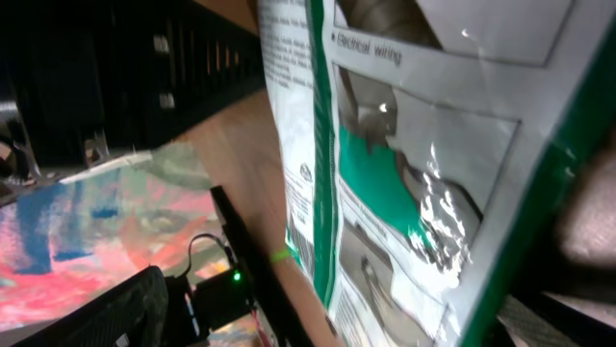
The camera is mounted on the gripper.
Which direction along the image's vertical axis must the gripper shift to point at the long green-and-white package at pixel 444,101?

Up

Test item: indicate whether the long green-and-white package at pixel 444,101 is located left or right of the gripper.

Right

Along the approach direction, how far must the gripper still advance to reach the long green-and-white package at pixel 444,101?

8 mm

